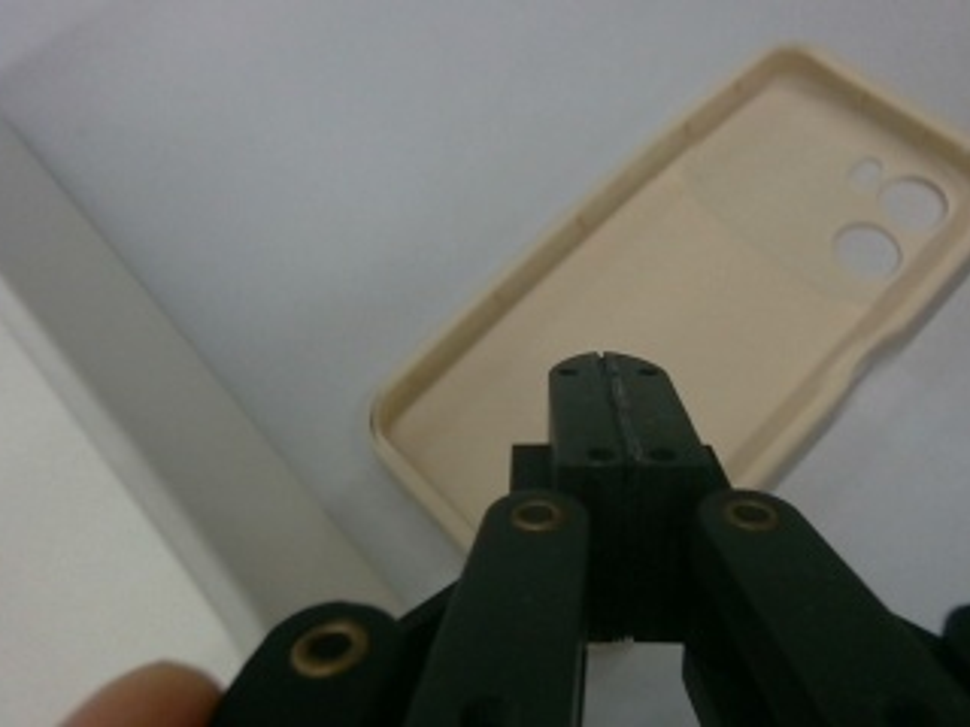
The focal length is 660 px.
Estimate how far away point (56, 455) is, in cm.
17.3
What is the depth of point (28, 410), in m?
0.179
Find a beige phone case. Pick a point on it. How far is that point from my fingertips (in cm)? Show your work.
Where the fingertips would meet: at (603, 407), depth ≈ 11.4 cm
Beige phone case: at (768, 246), depth ≈ 18.2 cm
Forward = object depth - fingertip depth = 18.2 - 11.4 = 6.8 cm
Right of the fingertips ≈ 5.1 cm
Down from the fingertips ≈ -4.0 cm
Distance = √(forward² + right² + down²) = √(6.8² + 5.1² + (-4.0)²) = 9.4 cm
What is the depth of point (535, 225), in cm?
19.1
